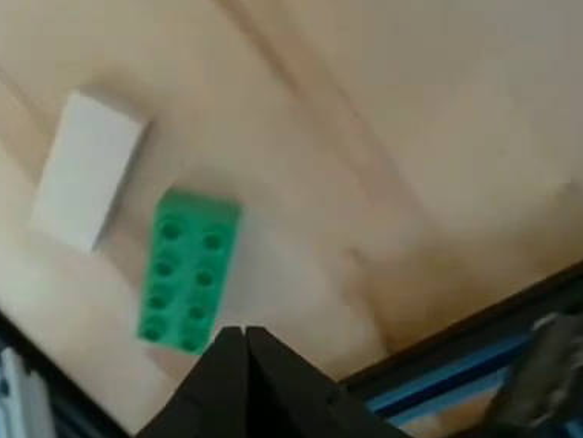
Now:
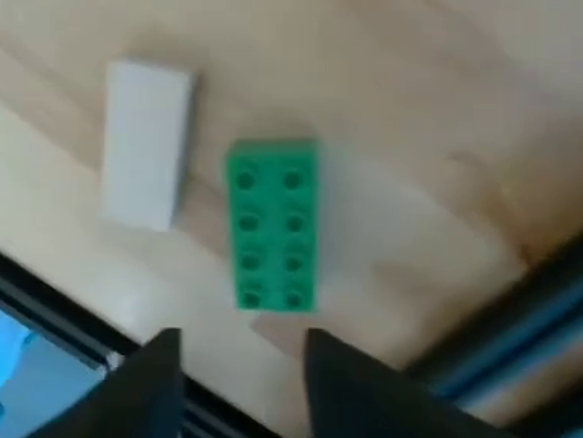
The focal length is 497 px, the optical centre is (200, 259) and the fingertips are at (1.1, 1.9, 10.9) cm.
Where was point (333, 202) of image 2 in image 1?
[243, 263]
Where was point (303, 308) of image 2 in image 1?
[196, 352]
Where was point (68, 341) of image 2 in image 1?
out of view
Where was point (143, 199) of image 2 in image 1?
[72, 218]
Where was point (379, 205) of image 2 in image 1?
[281, 275]
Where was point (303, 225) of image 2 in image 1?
[211, 282]
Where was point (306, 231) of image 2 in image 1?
[213, 287]
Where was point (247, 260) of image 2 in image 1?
[156, 300]
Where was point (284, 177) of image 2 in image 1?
[205, 238]
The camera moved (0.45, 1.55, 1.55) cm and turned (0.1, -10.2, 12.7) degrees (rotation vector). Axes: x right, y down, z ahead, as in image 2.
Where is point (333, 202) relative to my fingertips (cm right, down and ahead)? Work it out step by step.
Same point in image 1: (243, 263)
Lens distortion: small
Corrected for the turn = (243, 263) rotated by (-0.1, 10.2, -12.7) degrees = (334, 244)
Parallax in y = 244 − 202 = 42 px
Pixels from centre = 244 − 259 = -15 px
Depth = (focal length × move down − pixels from centre × move ahead) ÷ parallax = (497 × 1.55 − (-15) × 1.55) ÷ 42 = (770.35 − (-23.25)) ÷ 42 = 793.6 ÷ 42 = 18.9 cm
Right of the camera = (x − centre x) × depth ÷ focal length = (333 − 200) × 18.9 ÷ 497 = 5.1 cm
Down from the camera = (y − centre y) × depth ÷ focal length = (202 − 259) × 18.9 ÷ 497 = -2.2 cm
Offset = (right, down, depth) − fingertips = (5.1, -2.2, 18.9) − (1.1, 1.9, 10.9) = (4.0, -4.1, 8.0) cm
Would closing now pinch that exact spot? no
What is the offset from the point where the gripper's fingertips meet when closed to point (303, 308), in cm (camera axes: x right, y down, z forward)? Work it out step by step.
Same point in image 1: (196, 352)
Lens distortion: small
Corrected for the turn = (196, 352) rotated by (-0.1, 10.2, -12.7) degrees = (306, 343)
Parallax in y = 343 − 308 = 35 px
Pixels from centre = 343 − 259 = 84 px
Depth = (focal length × move down − pixels from centre × move ahead) ÷ parallax = (497 × 1.55 − 84 × 1.55) ÷ 35 = (770.35 − 130.2) ÷ 35 = 640.15 ÷ 35 = 18.3 cm
Right of the camera = (x − centre x) × depth ÷ focal length = (303 − 200) × 18.3 ÷ 497 = 3.8 cm
Down from the camera = (y − centre y) × depth ÷ focal length = (308 − 259) × 18.3 ÷ 497 = 1.8 cm
Offset = (right, down, depth) − fingertips = (3.8, 1.8, 18.3) − (1.1, 1.9, 10.9) = (2.7, -0.1, 7.4) cm
Would closing now pinch that exact spot? no
